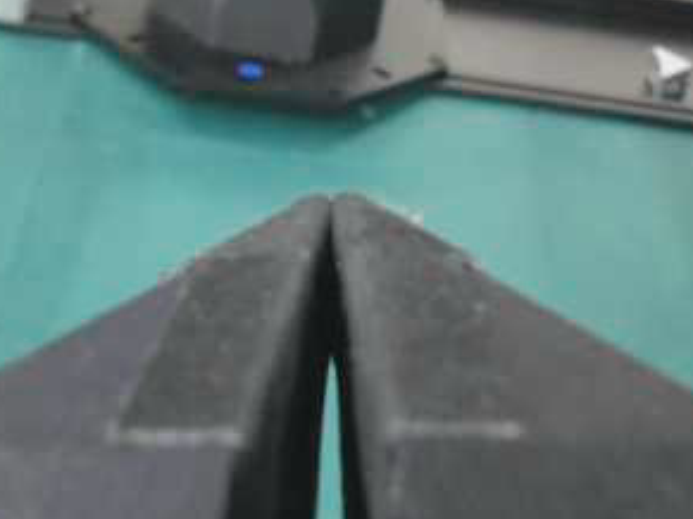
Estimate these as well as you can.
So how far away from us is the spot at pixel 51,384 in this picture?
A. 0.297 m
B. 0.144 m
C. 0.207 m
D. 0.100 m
D
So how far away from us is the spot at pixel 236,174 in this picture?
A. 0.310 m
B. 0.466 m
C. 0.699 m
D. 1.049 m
C
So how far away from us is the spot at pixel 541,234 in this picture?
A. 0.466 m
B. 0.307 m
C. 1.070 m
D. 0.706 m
D
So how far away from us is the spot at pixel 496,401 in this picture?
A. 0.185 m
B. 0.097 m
B
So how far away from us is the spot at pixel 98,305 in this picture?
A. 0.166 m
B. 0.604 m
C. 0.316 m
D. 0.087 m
B
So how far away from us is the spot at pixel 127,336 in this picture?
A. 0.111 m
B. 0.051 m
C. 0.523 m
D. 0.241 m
A
